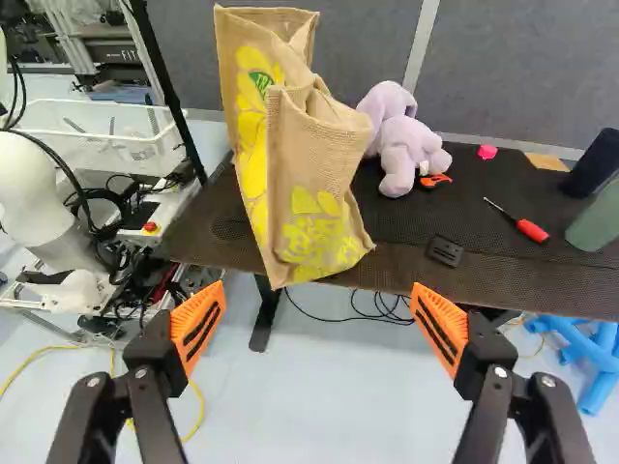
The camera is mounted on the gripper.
### Depth to point (551,275), please. No need to be exact.
The z-distance from the camera to point (551,275) is 45 centimetres.

### How far from the camera would you say point (226,449) is? No need to be exact.
Looking through the camera, point (226,449) is about 73 centimetres away.

### Give me the depth of point (128,314). No need to be exact.
From where the picture was taken, point (128,314) is about 61 centimetres away.

### What's the z-distance of point (167,444) from the camera? No need to be exact.
In this image, the depth of point (167,444) is roughly 8 centimetres.

### From this vantage point, how far off is point (362,266)? No need to be exact.
Measured from the camera, point (362,266) is 45 centimetres away.

### Tell me how far into the scene point (548,194) sits, measured from the camera. No need to be exact.
Seen from the camera, point (548,194) lies at a depth of 62 centimetres.

### What's the spatial distance between point (226,449) and point (167,444)? No need to be exact.
Measured point to point, point (226,449) and point (167,444) are 92 centimetres apart.

